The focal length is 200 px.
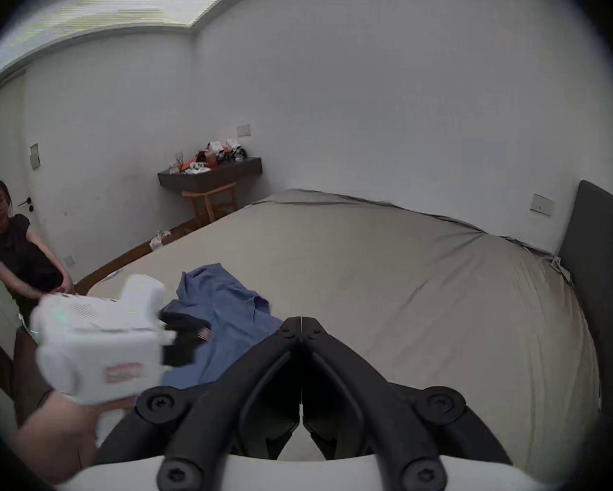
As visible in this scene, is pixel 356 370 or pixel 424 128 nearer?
pixel 356 370

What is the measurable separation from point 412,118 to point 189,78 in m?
2.18

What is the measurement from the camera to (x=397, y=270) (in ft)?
2.07

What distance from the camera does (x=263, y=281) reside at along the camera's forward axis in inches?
24.08

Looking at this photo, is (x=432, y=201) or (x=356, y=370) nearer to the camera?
(x=356, y=370)

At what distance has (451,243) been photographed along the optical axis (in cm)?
74.3

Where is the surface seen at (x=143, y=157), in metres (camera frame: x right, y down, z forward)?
(-1.592, -0.840, 1.439)

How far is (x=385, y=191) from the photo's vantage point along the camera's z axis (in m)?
1.20

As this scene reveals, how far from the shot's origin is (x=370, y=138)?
1.10 meters

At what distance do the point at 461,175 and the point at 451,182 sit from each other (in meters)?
0.07

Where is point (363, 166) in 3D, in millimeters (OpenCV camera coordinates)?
(373, -509, 1230)

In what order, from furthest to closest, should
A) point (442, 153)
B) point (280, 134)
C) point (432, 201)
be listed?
point (280, 134) → point (432, 201) → point (442, 153)

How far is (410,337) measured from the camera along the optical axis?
42.0 cm

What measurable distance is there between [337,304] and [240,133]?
5.826 feet

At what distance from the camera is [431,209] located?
3.413ft

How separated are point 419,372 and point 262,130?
1923mm

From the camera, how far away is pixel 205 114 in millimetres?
1654

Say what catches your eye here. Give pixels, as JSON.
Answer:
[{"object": "shirt", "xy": [228, 317]}, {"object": "grey headboard", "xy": [608, 278]}]
